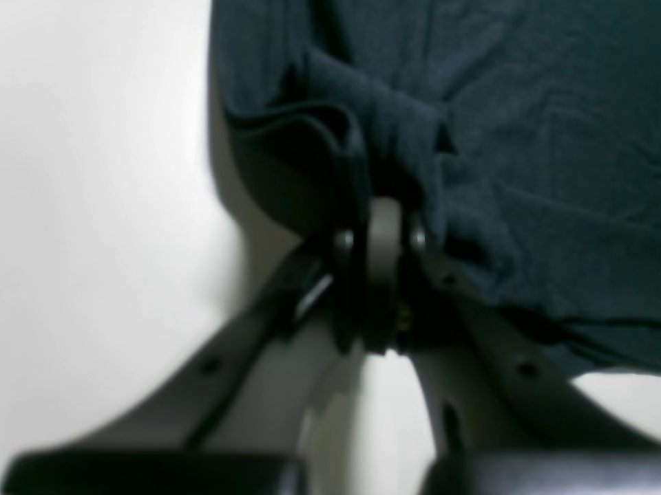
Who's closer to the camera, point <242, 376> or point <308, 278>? Point <242, 376>
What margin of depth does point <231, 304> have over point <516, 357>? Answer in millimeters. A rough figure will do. ~69 mm
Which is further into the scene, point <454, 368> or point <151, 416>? Point <454, 368>
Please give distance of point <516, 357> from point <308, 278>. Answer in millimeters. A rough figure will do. ~47 mm
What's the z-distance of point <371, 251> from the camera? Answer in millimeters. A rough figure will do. ~97 mm
